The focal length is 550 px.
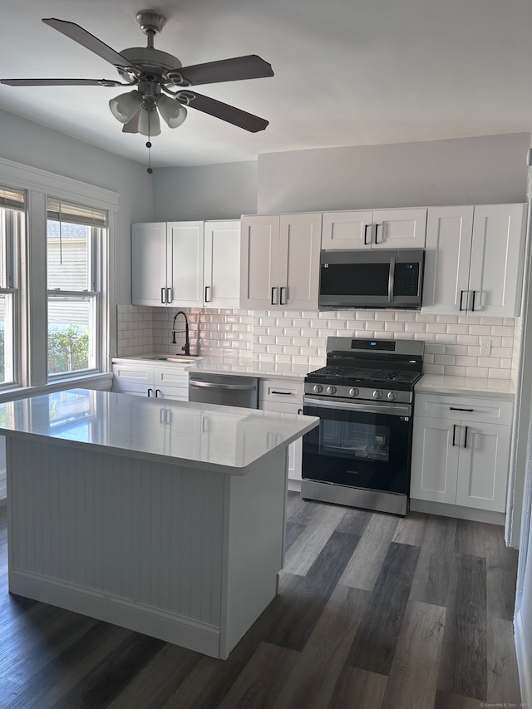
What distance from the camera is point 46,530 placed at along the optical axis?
2.63 metres

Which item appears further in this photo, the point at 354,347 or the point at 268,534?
the point at 354,347

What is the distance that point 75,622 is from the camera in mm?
2508

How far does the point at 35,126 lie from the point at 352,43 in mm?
2540

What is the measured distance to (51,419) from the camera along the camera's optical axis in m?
2.52

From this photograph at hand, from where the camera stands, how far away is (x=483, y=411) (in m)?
3.69

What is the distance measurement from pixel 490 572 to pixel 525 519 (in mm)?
587

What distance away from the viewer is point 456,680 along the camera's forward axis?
2.20m

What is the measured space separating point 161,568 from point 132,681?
0.42m

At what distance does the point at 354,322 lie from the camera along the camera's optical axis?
4.60 meters

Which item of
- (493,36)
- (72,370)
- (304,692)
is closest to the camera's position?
(304,692)

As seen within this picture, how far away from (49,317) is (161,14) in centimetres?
266

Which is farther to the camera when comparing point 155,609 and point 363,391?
point 363,391

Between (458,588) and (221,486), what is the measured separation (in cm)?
156

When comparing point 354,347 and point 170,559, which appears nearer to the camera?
point 170,559

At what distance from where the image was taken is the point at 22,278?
4078 millimetres

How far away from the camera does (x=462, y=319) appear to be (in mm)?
4246

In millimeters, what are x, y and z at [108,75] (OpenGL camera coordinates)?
(-889, 1577, -3133)

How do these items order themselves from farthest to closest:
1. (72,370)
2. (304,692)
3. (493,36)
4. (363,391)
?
(72,370)
(363,391)
(493,36)
(304,692)

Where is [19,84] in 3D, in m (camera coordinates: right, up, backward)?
(-1.02, 1.11, -2.29)

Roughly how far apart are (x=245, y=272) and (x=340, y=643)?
9.74 feet

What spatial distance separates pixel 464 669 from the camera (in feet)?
7.43

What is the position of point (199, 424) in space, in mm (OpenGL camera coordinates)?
(-297, -313, -2490)
